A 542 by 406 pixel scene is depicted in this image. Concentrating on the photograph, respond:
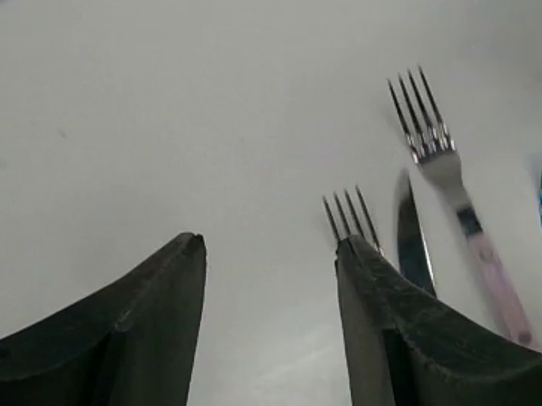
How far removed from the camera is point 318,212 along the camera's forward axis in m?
0.35

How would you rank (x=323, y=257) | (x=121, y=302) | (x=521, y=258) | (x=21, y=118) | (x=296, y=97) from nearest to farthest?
1. (x=121, y=302)
2. (x=521, y=258)
3. (x=323, y=257)
4. (x=296, y=97)
5. (x=21, y=118)

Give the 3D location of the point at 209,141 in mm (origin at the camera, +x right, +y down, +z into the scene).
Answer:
(-40, -41, 382)

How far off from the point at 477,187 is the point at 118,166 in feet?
0.76

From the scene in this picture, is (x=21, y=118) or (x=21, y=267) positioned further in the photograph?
(x=21, y=118)

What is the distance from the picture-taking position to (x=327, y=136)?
1.189 ft

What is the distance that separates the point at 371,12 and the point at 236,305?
205mm

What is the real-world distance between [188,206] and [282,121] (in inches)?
3.19

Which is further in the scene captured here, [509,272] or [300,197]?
[300,197]

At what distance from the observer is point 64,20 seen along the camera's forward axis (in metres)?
0.44

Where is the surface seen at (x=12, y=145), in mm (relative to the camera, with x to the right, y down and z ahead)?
(-185, -41, 422)

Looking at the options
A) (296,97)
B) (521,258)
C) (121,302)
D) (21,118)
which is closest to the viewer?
(121,302)

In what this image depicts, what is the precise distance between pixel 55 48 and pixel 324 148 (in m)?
0.22

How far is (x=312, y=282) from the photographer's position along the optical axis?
344 millimetres

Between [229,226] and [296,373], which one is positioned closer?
[296,373]

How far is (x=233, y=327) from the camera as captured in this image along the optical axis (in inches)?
13.80

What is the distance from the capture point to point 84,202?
1.298ft

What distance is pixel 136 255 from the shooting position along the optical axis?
0.38 metres

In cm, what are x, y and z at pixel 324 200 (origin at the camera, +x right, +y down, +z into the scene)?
(3.3, -0.2, 35.3)

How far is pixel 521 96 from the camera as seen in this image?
0.34 meters

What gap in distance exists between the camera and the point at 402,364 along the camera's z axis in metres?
0.07

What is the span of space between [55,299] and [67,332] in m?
0.32

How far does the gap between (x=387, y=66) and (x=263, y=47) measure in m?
0.08
